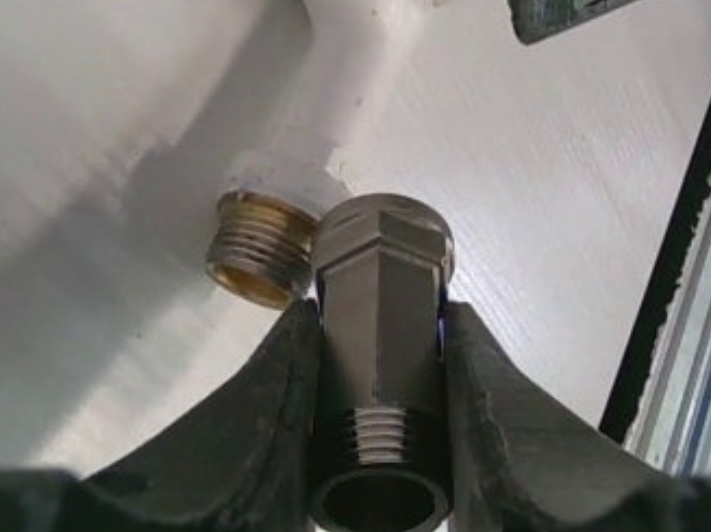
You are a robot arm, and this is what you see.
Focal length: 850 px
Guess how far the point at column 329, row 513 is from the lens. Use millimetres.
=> 119 millimetres
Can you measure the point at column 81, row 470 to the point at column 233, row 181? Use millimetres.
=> 58 millimetres
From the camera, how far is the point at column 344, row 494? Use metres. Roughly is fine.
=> 0.12 metres
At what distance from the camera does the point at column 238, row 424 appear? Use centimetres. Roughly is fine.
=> 9 centimetres
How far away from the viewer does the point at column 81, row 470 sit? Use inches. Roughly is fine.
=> 6 inches
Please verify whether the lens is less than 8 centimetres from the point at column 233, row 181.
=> no
